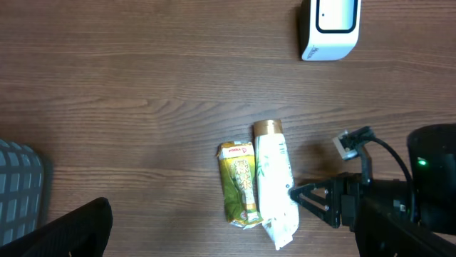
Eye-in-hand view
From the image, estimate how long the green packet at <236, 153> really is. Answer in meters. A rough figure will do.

Estimated 0.13 m.

